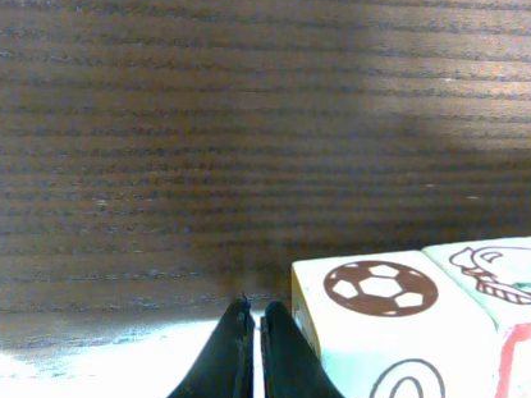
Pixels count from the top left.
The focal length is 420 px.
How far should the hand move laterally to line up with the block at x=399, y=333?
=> Right 2.6 centimeters.
